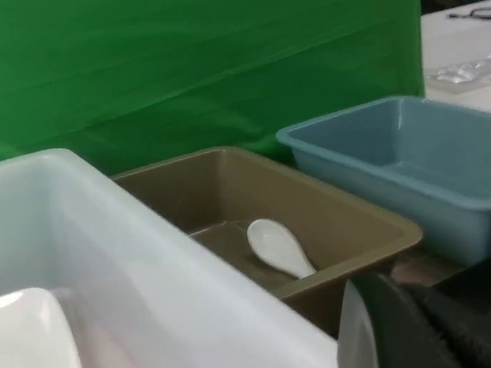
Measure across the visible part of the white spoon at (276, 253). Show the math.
Physical size ~ 3.8 cm
Endpoints: (267, 263), (293, 237)
Size in the image = sqrt((293 - 267)**2 + (263 - 237)**2) = 37 px
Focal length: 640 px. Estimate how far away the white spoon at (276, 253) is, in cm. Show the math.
Distance = focal length * physical size / size in the image = 640 * 3.8 / 37 = 65.7 cm
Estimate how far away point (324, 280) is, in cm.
47.7
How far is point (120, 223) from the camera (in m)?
0.503
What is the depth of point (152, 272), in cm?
46.2
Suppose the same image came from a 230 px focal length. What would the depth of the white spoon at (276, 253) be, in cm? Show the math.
Distance = focal length * physical size / size in the image = 230 * 3.8 / 37 = 23.6 cm
